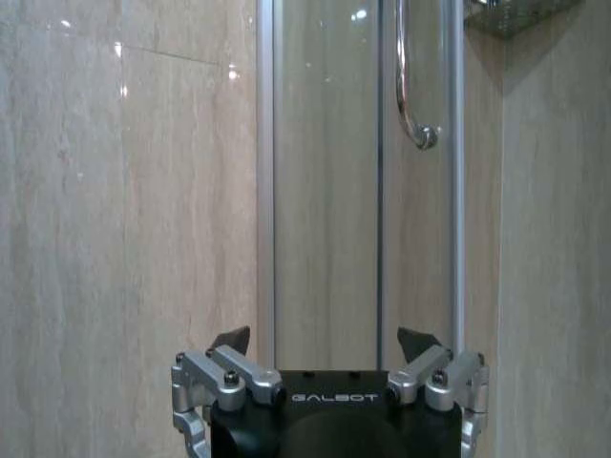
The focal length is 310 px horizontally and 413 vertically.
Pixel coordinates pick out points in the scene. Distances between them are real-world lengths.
### How much distance lies between point <456, 36> and point <291, 24>, point to point?
Between point <456, 36> and point <291, 24>, the distance is 45 centimeters.

### How much distance lies between point <108, 137> and point <57, 51>, point to point?
Between point <108, 137> and point <57, 51>, the distance is 13 centimeters.

### How much distance lies between point <28, 119> and point <511, 355>, point to point?
Between point <28, 119> and point <511, 355>, the distance is 139 centimeters.

### What's the camera depth reading for point <28, 119>?
The distance from the camera to point <28, 119> is 54 centimeters.

### Quick sanity check: point <291, 24> more than 100 centimeters out from the camera? Write 1 for yes and 0 for no.
0

### What is the distance between the camera and point <511, 355>?
The z-distance from the camera to point <511, 355> is 108 centimeters.

### Which of the two, point <456, 36> or point <488, 75>, is further from the camera?
In terms of distance to the camera, between point <456, 36> and point <488, 75> the larger belongs to point <488, 75>.

### So how far away from us is point <57, 51> in this picture?
Point <57, 51> appears at a camera distance of 55 centimeters.

